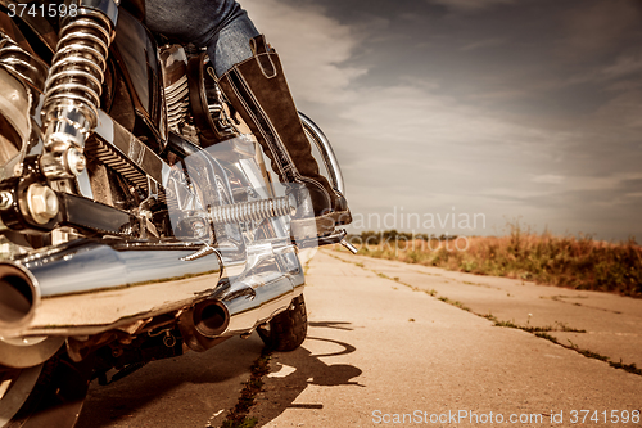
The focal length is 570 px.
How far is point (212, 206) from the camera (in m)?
1.183
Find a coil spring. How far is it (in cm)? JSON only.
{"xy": [78, 70], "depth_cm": 79.8}
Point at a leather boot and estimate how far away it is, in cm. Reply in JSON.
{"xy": [280, 130], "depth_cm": 124.3}
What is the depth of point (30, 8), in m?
0.866
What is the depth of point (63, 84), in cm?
78.4
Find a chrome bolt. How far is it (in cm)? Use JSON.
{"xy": [41, 203], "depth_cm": 72.0}
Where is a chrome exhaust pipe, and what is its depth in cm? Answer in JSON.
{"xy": [239, 309], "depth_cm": 103.1}
